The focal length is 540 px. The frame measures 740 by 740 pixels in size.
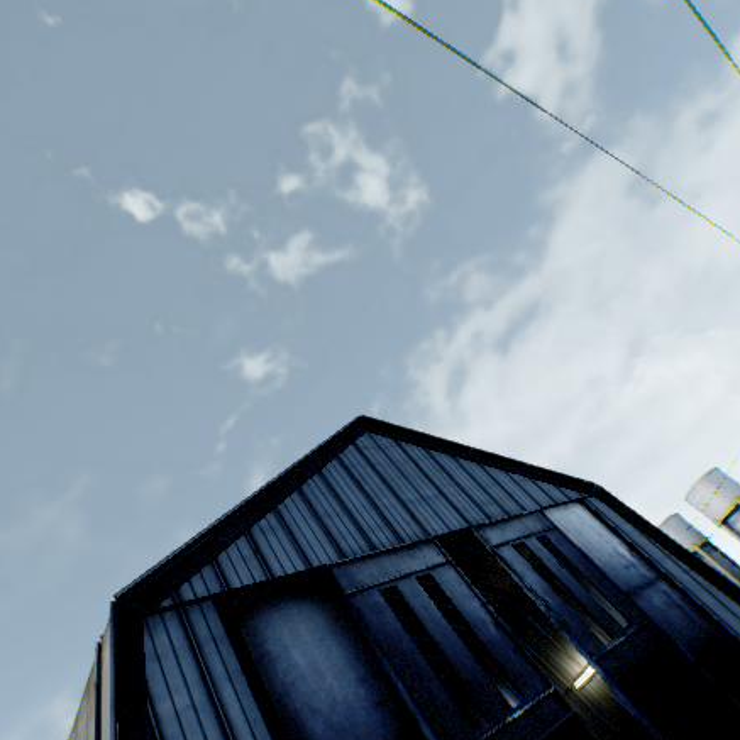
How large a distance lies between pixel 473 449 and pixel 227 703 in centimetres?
1598

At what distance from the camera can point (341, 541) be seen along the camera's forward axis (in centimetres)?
1667

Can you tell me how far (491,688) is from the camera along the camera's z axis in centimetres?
1414

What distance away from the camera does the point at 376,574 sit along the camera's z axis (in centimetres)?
1587

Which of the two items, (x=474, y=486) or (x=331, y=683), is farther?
(x=474, y=486)

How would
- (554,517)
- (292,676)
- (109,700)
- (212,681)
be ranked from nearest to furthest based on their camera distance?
(109,700) → (212,681) → (292,676) → (554,517)

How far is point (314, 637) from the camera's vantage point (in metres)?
13.9

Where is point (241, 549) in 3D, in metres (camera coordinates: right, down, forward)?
(-3.51, 5.05, 14.75)

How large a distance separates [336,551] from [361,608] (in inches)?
81.7

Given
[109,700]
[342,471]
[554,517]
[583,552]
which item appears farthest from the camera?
[554,517]

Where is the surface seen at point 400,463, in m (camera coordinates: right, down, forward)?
(1.24, 3.99, 21.95)

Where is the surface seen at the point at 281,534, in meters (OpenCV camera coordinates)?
(-2.58, 4.98, 15.86)

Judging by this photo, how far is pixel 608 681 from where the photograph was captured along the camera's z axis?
16204 mm

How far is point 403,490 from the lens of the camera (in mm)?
20416

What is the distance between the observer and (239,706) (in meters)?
11.2

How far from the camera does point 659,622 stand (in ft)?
65.8

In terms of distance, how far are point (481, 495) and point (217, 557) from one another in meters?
12.0

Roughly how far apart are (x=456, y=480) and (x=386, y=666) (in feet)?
33.4

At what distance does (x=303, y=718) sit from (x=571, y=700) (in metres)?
23.2

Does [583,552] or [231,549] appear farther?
[583,552]

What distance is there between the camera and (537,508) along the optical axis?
2299 centimetres

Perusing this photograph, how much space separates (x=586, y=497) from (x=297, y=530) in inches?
638
